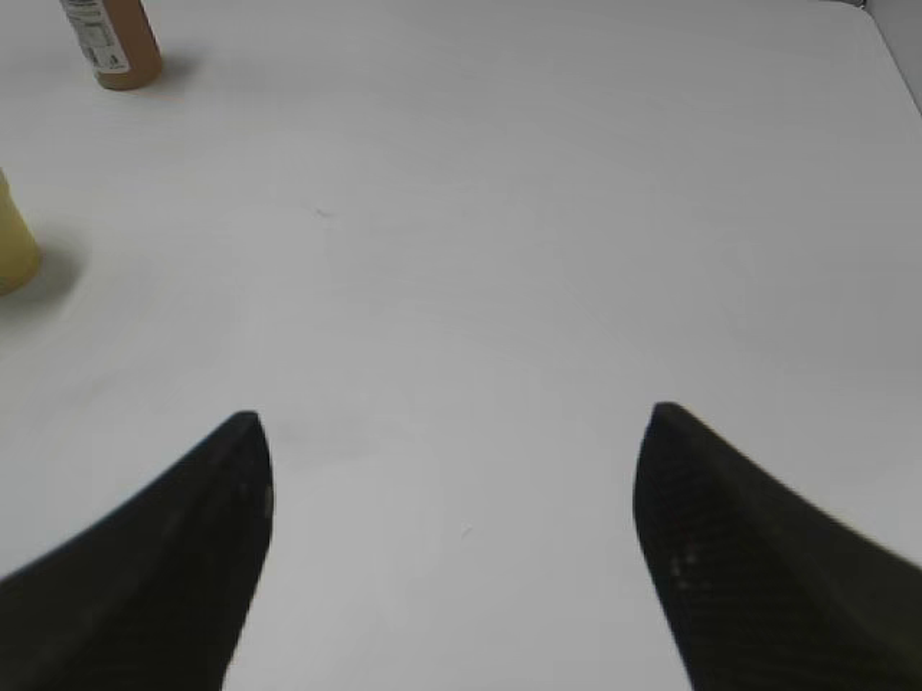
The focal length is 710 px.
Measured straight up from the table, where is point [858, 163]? 0.0 centimetres
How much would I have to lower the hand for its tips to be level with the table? 20.5 centimetres
